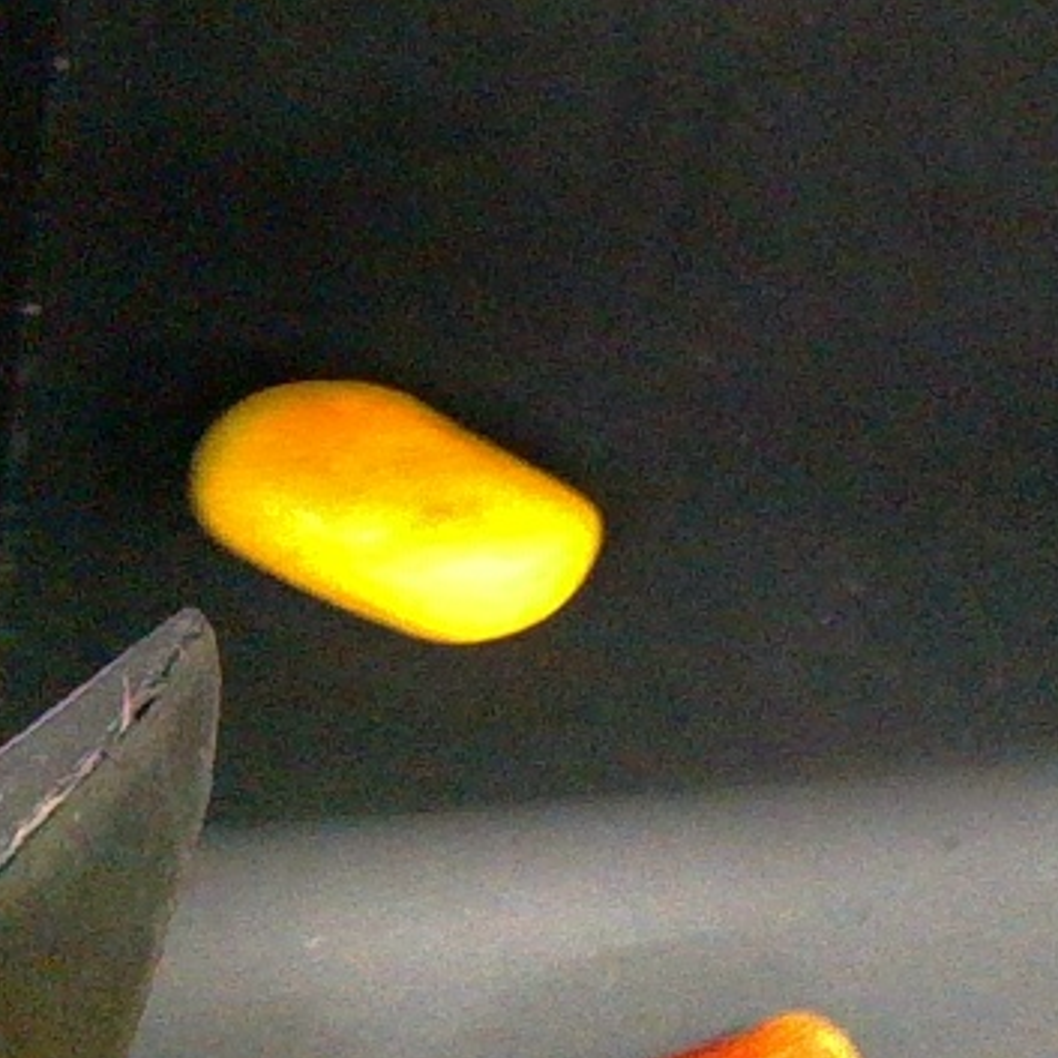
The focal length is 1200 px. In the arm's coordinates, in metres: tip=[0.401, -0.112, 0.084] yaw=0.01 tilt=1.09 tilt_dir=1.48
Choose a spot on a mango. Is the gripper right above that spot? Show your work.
Mango: pixel (394, 508)
Spot straight below the gripper: (447, 988)
Gap right in the image ≈ -0.029 m
Gap up in the image ≈ 0.114 m
Image right, in the arm's axes = (cos(yaw), sin(yaw)) = (cos(0.01), sin(0.01)) = (1.000, 0.010)
Image up, in the arm's axes = (-sin(yaw), cos(yaw)) = (-0.010, 1.000)
Move = gap right * image right + gap up * image up = -0.029 * (1.000, 0.010) + 0.114 * (-0.010, 1.000) = (-0.030, 0.114) m
Goal = tip + move = (0.401, -0.112) + (-0.030, 0.114) = (0.371, 0.002) m
Distance to move = sqrt((-0.030)^2 + 0.114^2) = 0.118 m
Lined up (within 0.02 m)? 0.118 >= 0.02, so no
